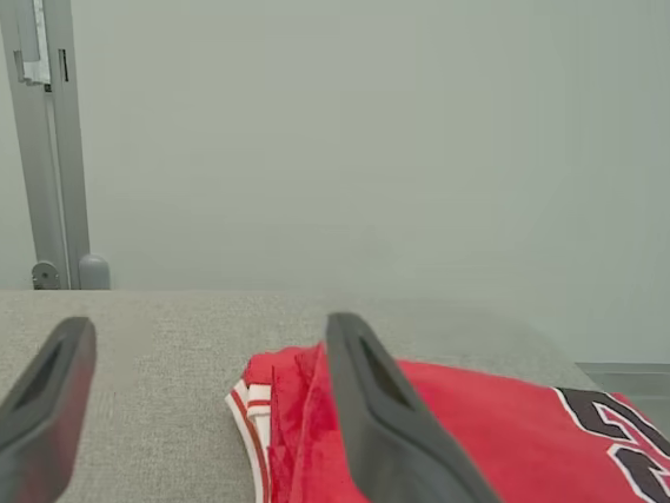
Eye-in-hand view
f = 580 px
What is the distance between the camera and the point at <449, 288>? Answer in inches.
34.5 inches
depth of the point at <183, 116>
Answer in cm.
68.3 centimeters
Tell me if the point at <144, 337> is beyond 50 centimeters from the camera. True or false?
false
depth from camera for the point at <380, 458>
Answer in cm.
8.7 centimeters
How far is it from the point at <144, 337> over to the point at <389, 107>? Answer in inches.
18.4 inches
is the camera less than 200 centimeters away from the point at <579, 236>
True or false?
true
